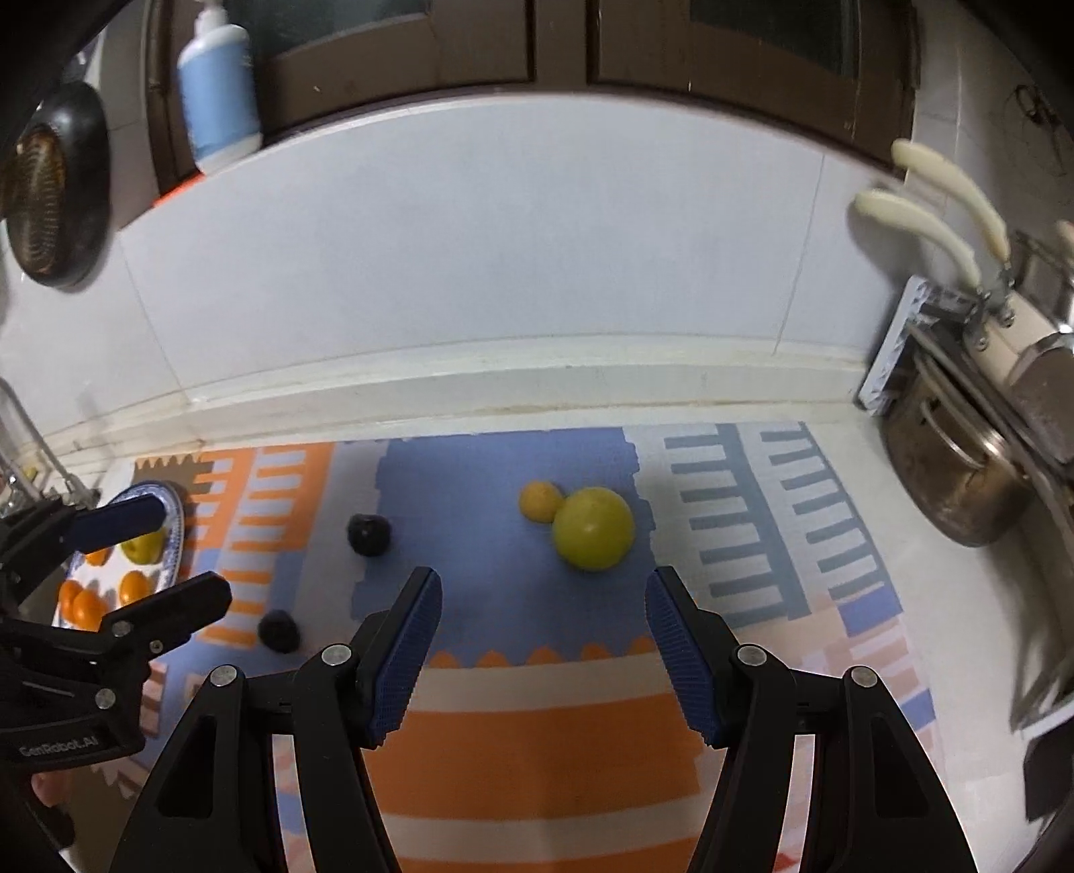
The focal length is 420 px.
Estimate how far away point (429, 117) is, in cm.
18.4
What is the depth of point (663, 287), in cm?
29.1
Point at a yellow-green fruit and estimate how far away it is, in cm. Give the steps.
Pixel: (595, 522)
Edge pixels: (593, 487), (593, 571)
Apparent span = 571 - 487 = 84 px
Physical span ≈ 4.8 cm
Distance from the camera = focal length * physical span / apparent span = 420 * 4.8 / 84 = 24.0 cm
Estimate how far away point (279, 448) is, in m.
0.32
